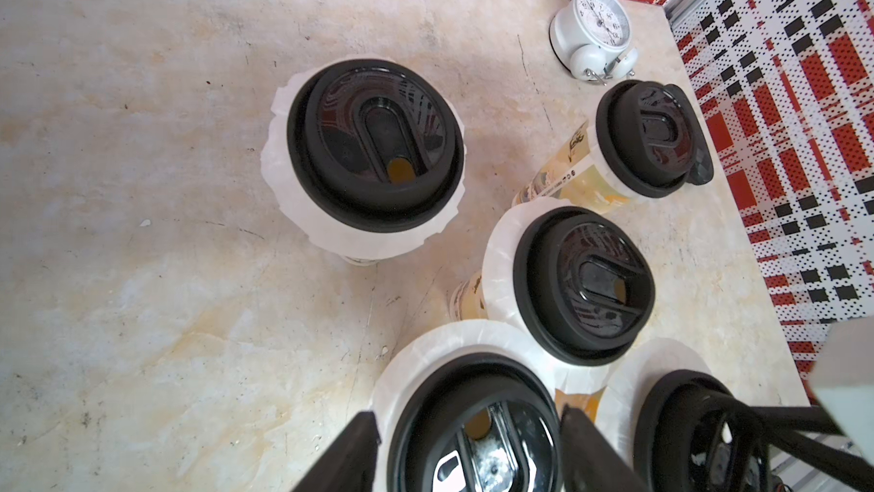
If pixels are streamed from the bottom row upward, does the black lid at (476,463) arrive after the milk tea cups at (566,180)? no
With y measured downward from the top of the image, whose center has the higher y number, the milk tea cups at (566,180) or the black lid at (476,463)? the black lid
